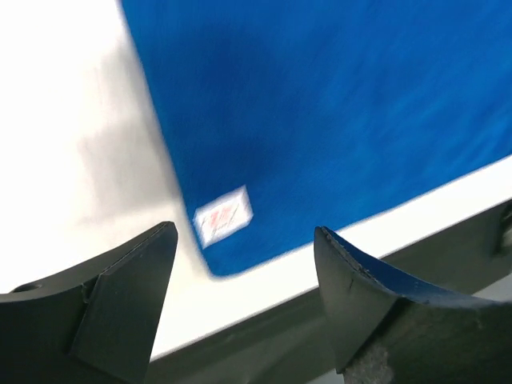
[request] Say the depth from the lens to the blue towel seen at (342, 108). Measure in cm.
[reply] 20.8 centimeters
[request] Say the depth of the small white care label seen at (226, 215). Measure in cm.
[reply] 21.5 centimeters
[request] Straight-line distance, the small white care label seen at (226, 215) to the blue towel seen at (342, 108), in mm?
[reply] 105 millimeters
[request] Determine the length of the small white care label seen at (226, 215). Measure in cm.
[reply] 3.9 centimeters
